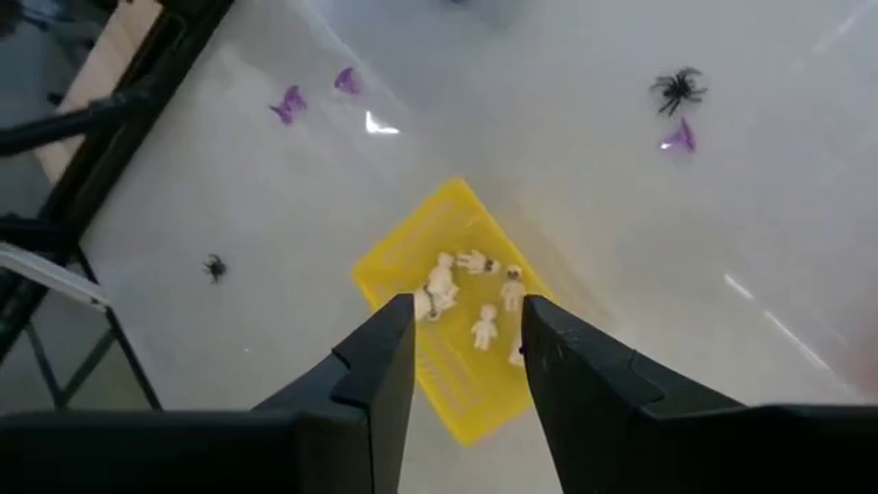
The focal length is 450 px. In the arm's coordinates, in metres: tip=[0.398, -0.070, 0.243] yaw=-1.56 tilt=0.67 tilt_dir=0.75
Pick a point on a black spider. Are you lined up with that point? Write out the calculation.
Black spider: at (678, 87)
Going straight down, the gripper lands at: (608, 305)
Offset right in the picture ≈ 0.054 m
Offset up in the picture ≈ 0.149 m
Picture right, in the arm's axes = (cos(yaw), sin(yaw)) = (cos(-1.56), sin(-1.56)) = (0.011, -1.000)
Picture up, in the arm's axes = (-sin(yaw), cos(yaw)) = (1.000, 0.011)
Move = offset right × picture right + offset up × picture up = 0.054 × (0.011, -1.000) + 0.149 × (1.000, 0.011) = (0.150, -0.052) m
Target = tip + move = (0.398, -0.070) + (0.150, -0.052) = (0.548, -0.122) m
Distance to move = √(0.150² + (-0.052)²) = 0.159 m
Lined up (within 0.02 m)? 0.159 ≥ 0.02, so no
